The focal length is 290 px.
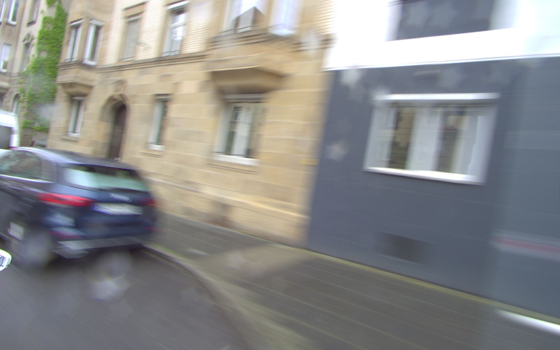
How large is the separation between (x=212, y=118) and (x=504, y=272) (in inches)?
304

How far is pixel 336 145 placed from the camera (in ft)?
21.2

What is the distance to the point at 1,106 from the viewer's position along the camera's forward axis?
68.8 feet

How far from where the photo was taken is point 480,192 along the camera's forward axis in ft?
16.3

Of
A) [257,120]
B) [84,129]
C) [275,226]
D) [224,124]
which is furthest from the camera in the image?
[84,129]

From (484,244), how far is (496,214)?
0.52 metres

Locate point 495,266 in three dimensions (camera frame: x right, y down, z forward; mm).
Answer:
(3535, 1316, 4736)

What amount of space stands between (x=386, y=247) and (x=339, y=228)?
100 centimetres

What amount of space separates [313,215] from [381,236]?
154 cm

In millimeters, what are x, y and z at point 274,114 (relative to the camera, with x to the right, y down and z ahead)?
(-174, -1705, 7504)

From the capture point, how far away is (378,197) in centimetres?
584

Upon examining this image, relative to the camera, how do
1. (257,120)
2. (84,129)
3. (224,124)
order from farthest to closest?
(84,129) > (257,120) > (224,124)

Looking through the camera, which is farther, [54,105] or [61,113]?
[54,105]

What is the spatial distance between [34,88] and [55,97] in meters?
1.08

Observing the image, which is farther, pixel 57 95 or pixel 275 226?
pixel 57 95

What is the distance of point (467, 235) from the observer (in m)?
4.98

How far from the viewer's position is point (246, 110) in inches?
330

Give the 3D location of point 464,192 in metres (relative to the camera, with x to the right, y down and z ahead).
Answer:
(3.23, 0.16, 5.08)

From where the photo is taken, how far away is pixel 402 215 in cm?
558

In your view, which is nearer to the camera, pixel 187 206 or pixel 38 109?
pixel 187 206

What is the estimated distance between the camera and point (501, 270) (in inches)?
185

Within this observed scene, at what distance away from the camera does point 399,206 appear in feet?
18.5

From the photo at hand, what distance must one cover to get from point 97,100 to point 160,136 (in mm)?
3766
